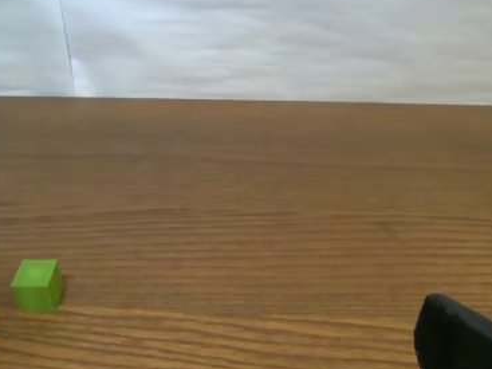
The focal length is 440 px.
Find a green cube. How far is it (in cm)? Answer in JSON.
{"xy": [38, 283], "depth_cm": 30.7}
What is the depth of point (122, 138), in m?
0.540
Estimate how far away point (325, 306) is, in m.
0.318
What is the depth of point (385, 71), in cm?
59.8
